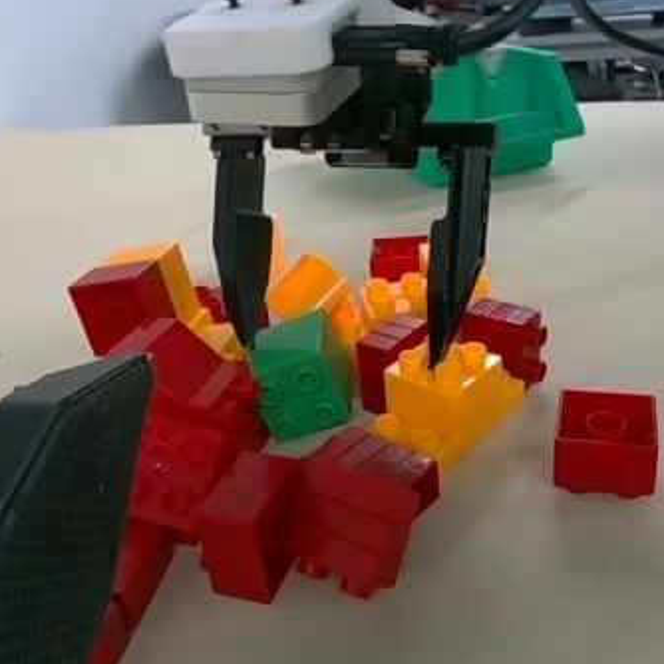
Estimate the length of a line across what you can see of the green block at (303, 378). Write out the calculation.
Actual size ~ 4.3 cm
Endpoints: (289, 320), (317, 431)
Apparent size = sqrt((317 - 289)**2 + (431 - 320)**2) = 114 px
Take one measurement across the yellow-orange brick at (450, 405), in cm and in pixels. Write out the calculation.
Actual size ~ 4.2 cm
Endpoints: (400, 355), (483, 438)
Apparent size = sqrt((483 - 400)**2 + (438 - 355)**2) = 117 px
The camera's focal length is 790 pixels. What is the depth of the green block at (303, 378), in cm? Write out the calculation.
Distance = focal length * actual size / apparent size = 790 * 4.3 / 114 = 29.8 cm
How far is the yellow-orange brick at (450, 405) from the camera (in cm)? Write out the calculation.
Distance = focal length * actual size / apparent size = 790 * 4.2 / 117 = 28.4 cm
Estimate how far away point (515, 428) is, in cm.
29.5
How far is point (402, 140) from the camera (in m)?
0.259
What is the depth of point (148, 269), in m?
0.305
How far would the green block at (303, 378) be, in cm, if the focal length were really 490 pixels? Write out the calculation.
Distance = focal length * actual size / apparent size = 490 * 4.3 / 114 = 18.5 cm
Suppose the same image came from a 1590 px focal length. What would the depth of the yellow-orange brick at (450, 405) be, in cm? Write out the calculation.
Distance = focal length * actual size / apparent size = 1590 * 4.2 / 117 = 57.1 cm
